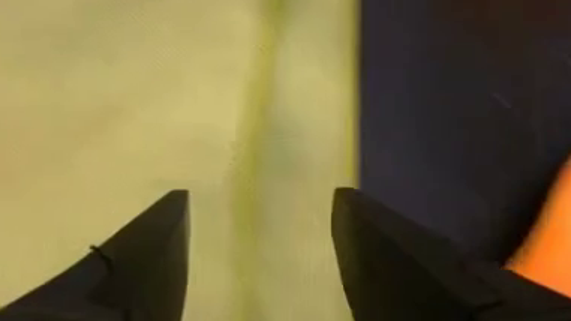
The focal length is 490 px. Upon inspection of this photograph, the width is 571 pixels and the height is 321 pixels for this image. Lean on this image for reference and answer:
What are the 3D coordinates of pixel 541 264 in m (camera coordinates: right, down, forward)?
(0.076, 0.031, 0.161)

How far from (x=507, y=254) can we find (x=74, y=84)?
16.1 cm

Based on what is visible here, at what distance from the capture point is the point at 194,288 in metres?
0.15

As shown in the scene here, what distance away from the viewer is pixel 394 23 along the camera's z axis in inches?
7.75

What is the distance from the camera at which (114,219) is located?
0.16 metres

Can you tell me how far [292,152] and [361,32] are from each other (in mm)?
59

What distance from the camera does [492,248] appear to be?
0.17 m

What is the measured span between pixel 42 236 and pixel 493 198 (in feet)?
0.51

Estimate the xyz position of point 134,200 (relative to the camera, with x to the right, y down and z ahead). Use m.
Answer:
(-0.052, 0.014, 0.160)

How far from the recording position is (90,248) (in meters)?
0.15

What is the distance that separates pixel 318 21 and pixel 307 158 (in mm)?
57

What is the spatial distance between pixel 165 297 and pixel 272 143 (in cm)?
10.1

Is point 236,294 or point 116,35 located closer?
point 236,294

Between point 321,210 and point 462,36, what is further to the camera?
point 462,36

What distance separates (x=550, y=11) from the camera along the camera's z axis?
206 millimetres

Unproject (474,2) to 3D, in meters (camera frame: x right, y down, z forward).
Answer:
(0.075, -0.064, 0.204)

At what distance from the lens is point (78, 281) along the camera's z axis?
6.1 cm

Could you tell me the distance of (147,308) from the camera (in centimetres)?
6.6

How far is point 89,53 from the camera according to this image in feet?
0.57

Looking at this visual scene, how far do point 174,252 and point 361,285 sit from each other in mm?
35
